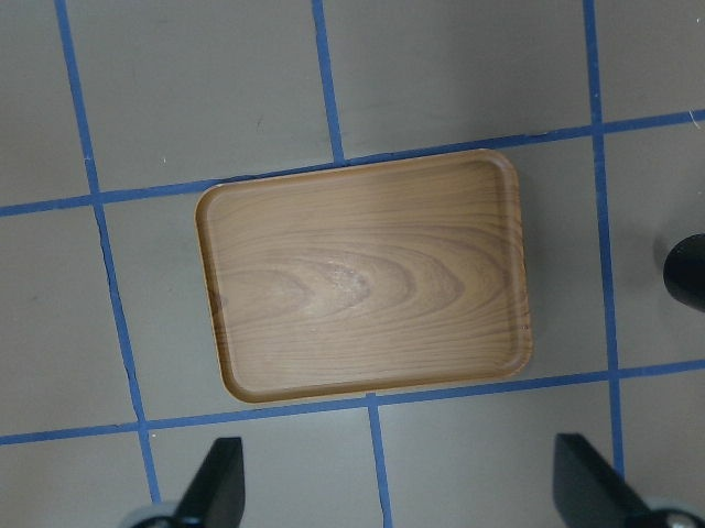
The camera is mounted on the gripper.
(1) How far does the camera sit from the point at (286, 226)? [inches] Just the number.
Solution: 19.5
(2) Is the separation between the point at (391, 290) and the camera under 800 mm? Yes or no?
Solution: yes
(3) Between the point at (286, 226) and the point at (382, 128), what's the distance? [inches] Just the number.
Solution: 5.1
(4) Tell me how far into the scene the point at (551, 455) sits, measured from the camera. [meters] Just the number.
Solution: 0.520
